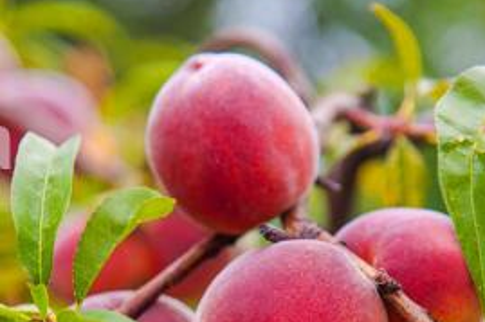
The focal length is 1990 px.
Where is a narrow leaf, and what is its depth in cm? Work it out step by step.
Pixel: (40, 200)
Edge pixels: (33, 281), (47, 141)
Size in pixels = √((47 − 33)² + (281 − 141)²) = 141 px
Physical size ≈ 5.0 cm
Depth = focal length × physical size / size in pixels = 1990 × 5.0 / 141 = 70.6 cm
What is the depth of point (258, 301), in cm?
70.3
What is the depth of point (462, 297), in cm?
74.6
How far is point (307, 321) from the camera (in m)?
0.70
